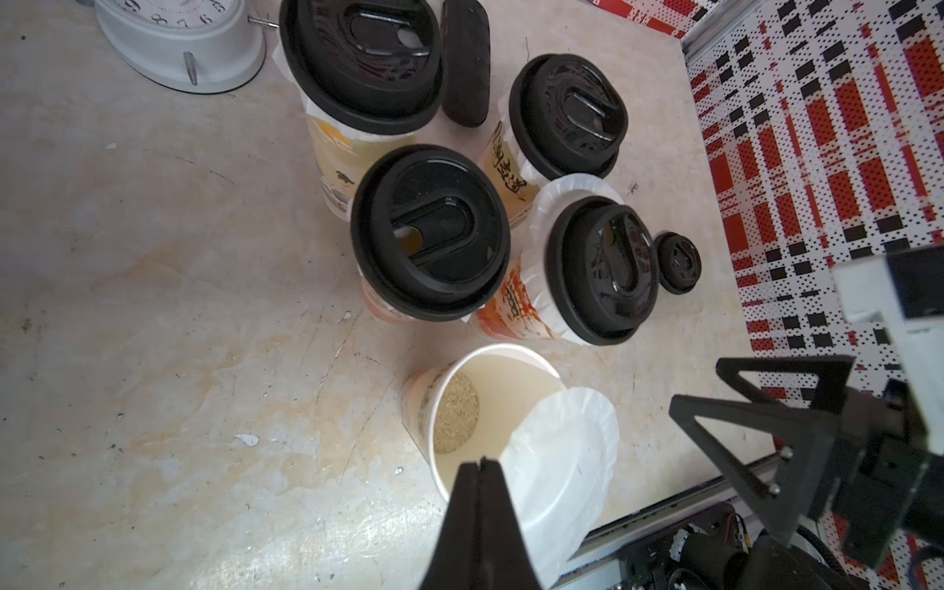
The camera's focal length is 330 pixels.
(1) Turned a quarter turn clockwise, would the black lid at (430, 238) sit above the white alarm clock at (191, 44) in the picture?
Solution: no
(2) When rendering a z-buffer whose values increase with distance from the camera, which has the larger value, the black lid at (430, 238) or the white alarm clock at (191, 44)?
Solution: the white alarm clock
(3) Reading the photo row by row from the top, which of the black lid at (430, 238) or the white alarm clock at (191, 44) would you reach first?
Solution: the white alarm clock
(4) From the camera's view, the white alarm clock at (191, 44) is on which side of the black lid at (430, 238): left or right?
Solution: left
